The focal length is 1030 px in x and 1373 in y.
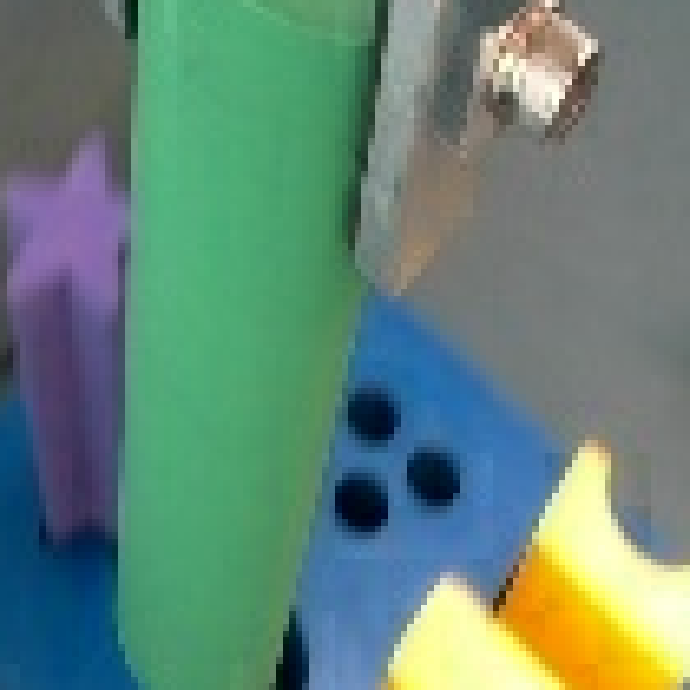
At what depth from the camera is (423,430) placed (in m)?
0.365

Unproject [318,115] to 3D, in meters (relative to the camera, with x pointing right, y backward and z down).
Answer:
(-0.004, -0.132, -0.022)

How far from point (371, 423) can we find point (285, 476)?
203 mm

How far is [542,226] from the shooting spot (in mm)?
479

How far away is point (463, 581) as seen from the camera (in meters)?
0.342

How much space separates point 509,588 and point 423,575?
0.028m

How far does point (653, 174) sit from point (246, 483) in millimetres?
368

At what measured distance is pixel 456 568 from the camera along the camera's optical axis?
1.127 ft

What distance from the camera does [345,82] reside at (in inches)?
5.11

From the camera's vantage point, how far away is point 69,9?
1.366 ft

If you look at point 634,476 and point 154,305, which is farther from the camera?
point 634,476

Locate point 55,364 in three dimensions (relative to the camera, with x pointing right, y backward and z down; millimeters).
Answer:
(-77, -268, 4)

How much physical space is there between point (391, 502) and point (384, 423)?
1.41 inches

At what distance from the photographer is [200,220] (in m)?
0.145

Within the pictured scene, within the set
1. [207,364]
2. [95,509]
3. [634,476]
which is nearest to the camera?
[207,364]

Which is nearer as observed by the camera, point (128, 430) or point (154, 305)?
point (154, 305)

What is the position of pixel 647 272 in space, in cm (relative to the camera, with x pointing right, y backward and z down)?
(13.2, -47.5, -2.4)

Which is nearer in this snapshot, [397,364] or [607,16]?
[397,364]

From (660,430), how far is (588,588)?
160 mm

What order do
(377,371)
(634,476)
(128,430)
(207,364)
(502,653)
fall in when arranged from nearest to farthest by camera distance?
1. (207,364)
2. (128,430)
3. (502,653)
4. (377,371)
5. (634,476)

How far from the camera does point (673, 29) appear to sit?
1.797 ft

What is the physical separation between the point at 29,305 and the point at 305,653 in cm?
13.4

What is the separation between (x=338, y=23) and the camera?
0.435 ft
